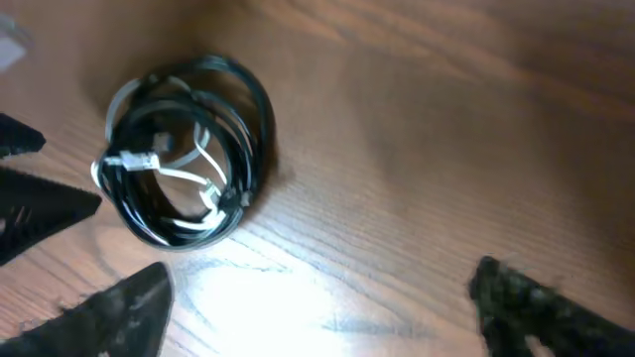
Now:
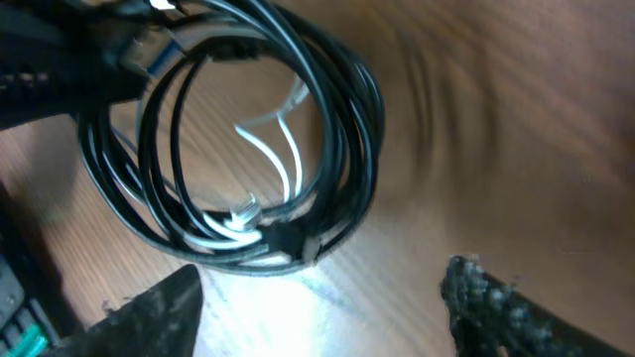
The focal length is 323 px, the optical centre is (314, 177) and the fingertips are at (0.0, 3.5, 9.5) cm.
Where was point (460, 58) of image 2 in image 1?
[300, 5]
